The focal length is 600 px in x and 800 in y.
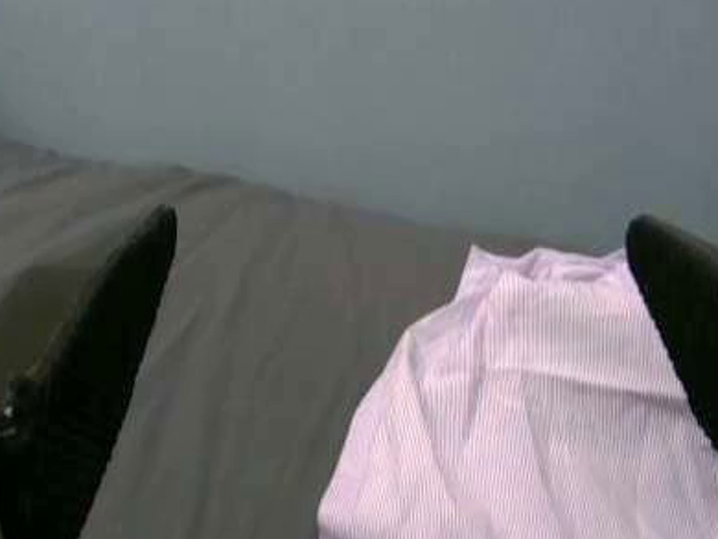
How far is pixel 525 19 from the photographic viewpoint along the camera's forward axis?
76.4 centimetres

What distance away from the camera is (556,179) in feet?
2.667

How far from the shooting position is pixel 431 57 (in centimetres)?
80.8

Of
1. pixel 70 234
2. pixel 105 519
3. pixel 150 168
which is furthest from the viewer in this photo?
pixel 150 168

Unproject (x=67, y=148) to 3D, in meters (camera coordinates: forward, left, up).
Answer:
(1.009, 0.495, 0.154)

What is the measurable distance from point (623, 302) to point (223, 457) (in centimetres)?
31.7

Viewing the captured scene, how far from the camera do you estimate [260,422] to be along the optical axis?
1.640ft

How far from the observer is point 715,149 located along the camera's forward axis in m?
0.750

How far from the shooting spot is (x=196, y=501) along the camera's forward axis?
0.440 meters

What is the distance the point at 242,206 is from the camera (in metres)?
0.789

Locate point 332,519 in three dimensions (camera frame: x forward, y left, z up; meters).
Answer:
(0.419, 0.018, -0.128)

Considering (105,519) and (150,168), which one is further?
(150,168)

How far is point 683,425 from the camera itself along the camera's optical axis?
1.411 feet

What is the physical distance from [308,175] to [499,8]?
12.83 inches

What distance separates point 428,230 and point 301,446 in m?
0.353

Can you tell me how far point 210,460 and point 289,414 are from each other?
7.3 centimetres

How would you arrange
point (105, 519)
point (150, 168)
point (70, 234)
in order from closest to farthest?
point (105, 519)
point (70, 234)
point (150, 168)

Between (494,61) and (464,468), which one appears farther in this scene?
(494,61)

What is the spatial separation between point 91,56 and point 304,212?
431 millimetres

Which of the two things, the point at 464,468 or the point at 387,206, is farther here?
the point at 387,206

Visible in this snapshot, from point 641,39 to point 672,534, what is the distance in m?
0.498

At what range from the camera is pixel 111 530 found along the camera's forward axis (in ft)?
1.374

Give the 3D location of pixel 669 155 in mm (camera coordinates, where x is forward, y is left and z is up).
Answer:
(766, -394, 109)
